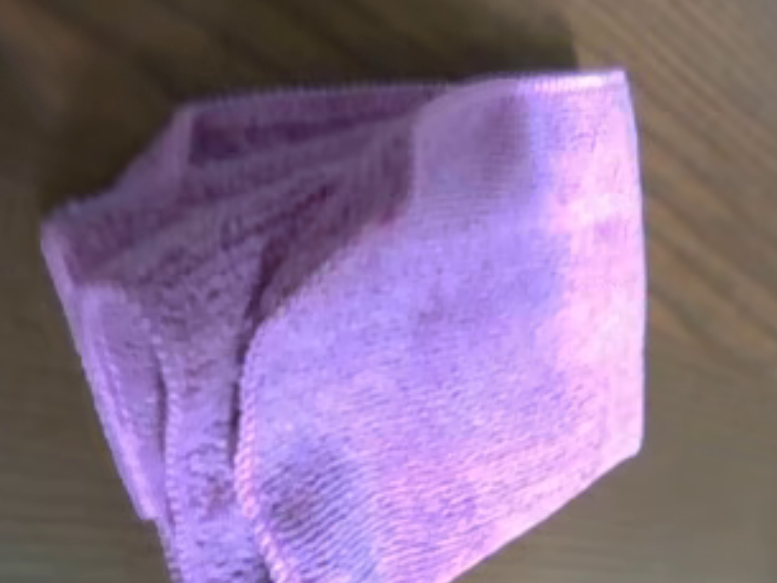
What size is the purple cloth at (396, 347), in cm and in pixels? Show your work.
Actual size ≈ 11.9 cm
Opposite edges: (309, 92), (471, 564)
Apparent size = √((471 − 309)² + (564 − 92)²) = 499 px
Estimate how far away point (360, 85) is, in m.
0.204
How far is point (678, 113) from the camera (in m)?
0.291
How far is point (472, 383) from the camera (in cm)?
19.4
